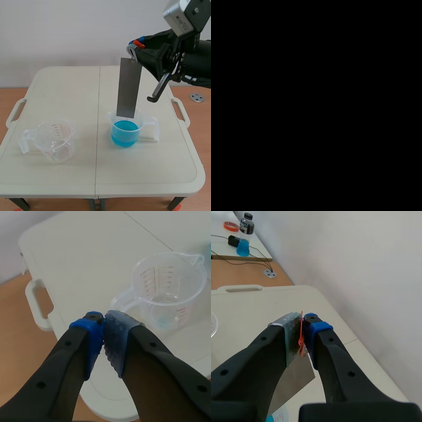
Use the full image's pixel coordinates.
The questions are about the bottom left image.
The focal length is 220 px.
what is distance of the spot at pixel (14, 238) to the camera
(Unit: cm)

71 cm

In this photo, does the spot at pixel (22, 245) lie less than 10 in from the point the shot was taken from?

No

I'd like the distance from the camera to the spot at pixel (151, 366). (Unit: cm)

7 cm

